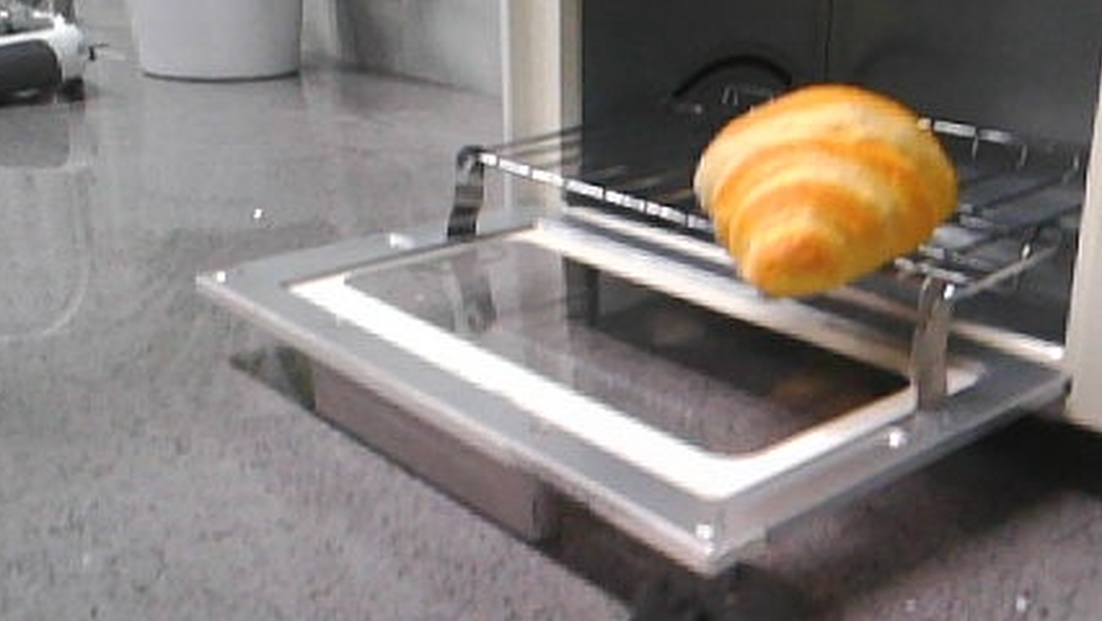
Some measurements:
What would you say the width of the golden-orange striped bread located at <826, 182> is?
7.4 cm.
